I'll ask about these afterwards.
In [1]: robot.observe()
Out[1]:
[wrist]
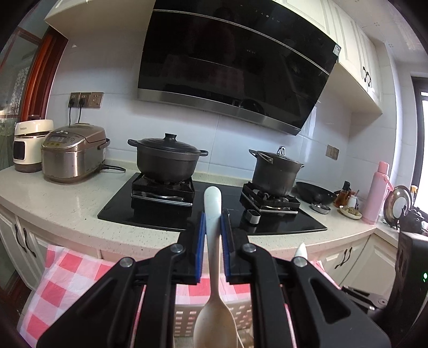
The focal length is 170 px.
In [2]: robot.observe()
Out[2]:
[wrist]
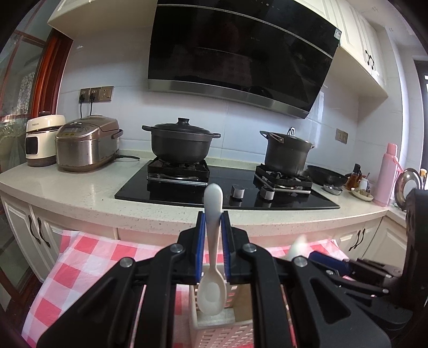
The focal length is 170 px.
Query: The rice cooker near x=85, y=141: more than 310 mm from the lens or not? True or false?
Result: True.
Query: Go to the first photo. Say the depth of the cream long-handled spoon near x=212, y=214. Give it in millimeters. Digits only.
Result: 125
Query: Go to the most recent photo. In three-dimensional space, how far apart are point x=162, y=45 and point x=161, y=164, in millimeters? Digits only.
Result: 533
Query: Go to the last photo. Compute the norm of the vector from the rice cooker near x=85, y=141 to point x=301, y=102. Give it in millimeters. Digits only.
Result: 1045
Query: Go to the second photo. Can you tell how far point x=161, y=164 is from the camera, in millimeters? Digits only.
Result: 552
